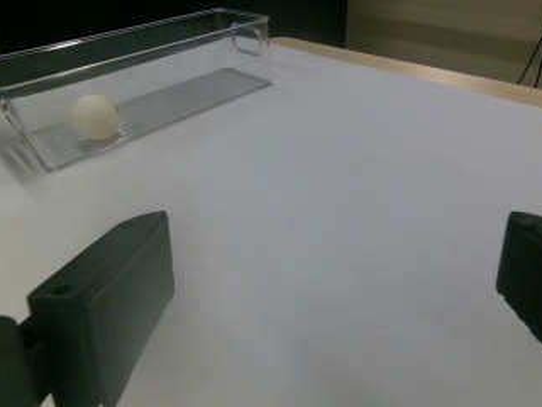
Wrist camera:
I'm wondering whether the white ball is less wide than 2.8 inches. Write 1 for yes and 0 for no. 1
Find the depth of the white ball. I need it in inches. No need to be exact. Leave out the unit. 12
